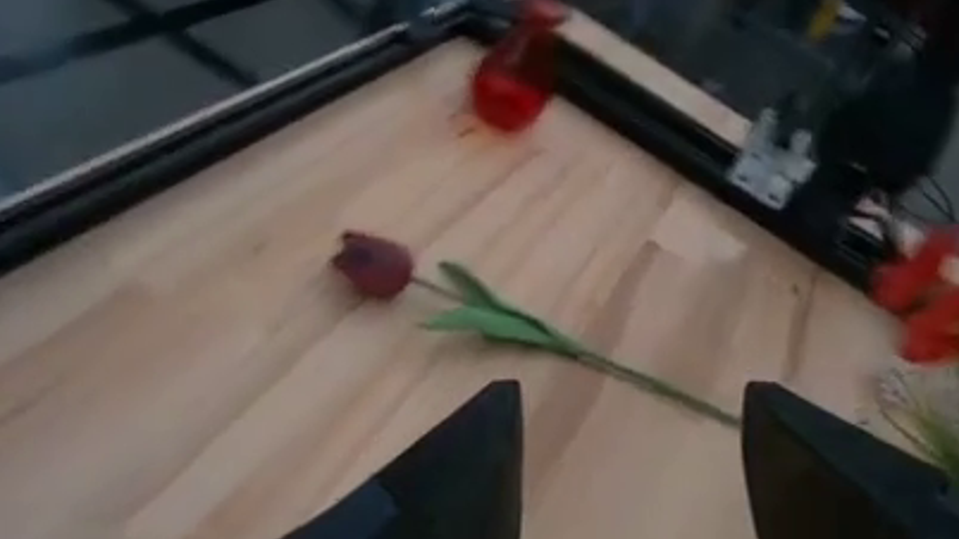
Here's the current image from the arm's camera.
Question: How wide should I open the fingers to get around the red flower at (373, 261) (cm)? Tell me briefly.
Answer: Roughly 4.5 centimetres.

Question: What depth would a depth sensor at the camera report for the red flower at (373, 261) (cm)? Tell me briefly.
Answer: 44.7 centimetres from the camera.

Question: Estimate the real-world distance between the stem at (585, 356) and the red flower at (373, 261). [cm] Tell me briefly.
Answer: Best guess: 14.6 centimetres.

